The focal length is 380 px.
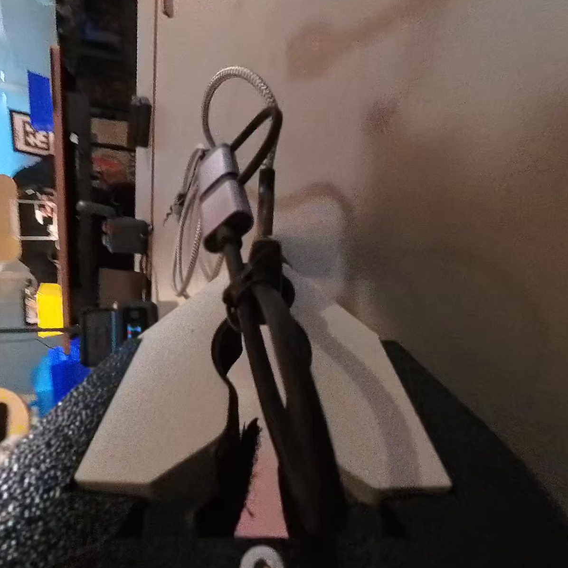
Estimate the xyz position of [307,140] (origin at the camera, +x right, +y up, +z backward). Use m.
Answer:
(0.009, 0.060, -0.168)

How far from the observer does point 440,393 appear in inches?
3.22

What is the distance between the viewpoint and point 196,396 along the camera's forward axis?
7.8 centimetres

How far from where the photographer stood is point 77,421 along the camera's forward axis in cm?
7.0

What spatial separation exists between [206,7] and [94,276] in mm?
1603

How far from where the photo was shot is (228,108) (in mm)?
252

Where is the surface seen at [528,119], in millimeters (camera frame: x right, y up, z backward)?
(53, 35, -89)

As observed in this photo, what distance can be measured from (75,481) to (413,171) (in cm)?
11.3

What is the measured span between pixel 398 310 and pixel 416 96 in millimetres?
62

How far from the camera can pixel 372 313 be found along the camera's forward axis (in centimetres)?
13.1

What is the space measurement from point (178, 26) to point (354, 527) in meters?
0.434

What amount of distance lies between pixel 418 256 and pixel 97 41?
168.56 inches

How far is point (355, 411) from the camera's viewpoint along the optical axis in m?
0.077

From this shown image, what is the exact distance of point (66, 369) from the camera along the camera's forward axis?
66.06 inches

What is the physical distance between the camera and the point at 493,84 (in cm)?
9.7

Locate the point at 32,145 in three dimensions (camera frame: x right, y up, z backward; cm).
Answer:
(-154.9, 84.3, -230.2)

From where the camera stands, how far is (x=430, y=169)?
11.2cm
